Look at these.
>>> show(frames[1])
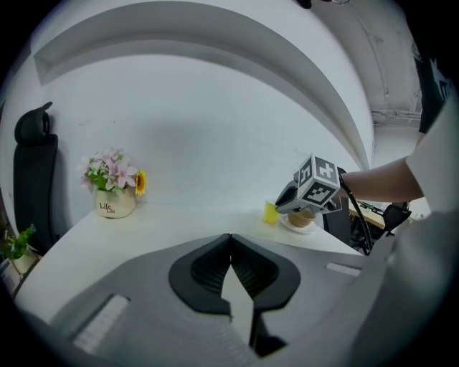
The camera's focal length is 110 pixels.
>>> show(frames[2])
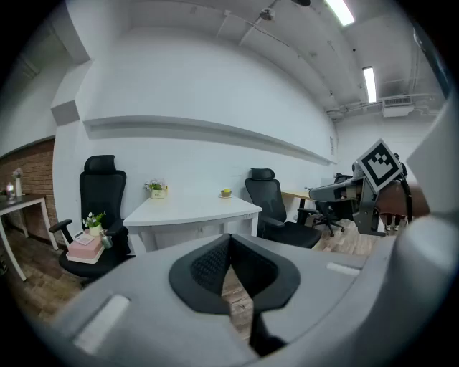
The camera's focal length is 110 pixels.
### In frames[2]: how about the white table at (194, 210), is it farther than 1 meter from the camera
No.

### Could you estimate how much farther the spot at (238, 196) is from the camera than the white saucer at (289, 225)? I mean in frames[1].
Roughly 0.128 meters.

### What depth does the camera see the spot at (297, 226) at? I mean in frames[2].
Maybe 1.015 meters.

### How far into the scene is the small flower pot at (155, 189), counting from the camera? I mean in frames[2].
Maybe 0.834 meters.

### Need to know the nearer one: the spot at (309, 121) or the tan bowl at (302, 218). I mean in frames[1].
Looks like the tan bowl at (302, 218).

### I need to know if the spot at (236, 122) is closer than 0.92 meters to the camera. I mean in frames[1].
Yes.

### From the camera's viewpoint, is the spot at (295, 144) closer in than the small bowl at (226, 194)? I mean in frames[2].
No.

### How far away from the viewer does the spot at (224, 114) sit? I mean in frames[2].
Maybe 1.009 meters.

